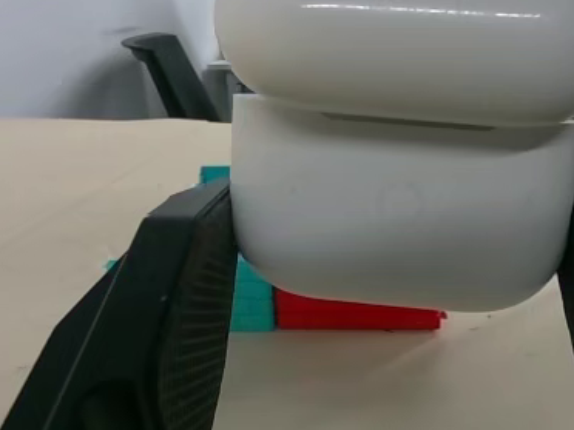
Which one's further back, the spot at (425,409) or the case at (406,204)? The spot at (425,409).
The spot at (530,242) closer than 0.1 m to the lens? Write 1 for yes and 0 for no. 1
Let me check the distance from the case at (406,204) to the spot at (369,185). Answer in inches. 0.2 in.
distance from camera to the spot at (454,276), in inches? 3.3 in.
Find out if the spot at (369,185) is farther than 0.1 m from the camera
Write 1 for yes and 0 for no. 0
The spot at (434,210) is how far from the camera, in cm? 8.1 cm.
